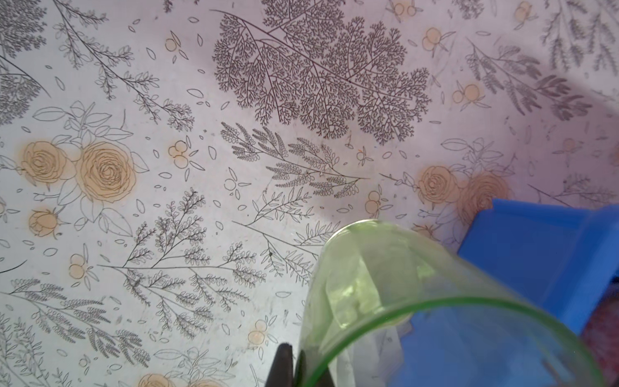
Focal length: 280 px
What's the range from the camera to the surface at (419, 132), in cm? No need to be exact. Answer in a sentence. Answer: Looking through the camera, the surface at (419, 132) is about 21 centimeters away.
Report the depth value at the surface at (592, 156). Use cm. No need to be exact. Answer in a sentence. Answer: Relative to the camera, the surface at (592, 156) sits at a depth of 23 centimeters.
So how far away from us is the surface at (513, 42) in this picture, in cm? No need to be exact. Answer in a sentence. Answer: Looking through the camera, the surface at (513, 42) is about 21 centimeters away.
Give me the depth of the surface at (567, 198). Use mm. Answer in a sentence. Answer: From the lens, the surface at (567, 198) is about 230 millimeters away.
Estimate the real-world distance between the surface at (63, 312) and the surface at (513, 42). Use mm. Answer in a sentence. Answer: distance from the surface at (63, 312) to the surface at (513, 42) is roughly 379 millimeters
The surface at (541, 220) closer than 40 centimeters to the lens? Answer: yes
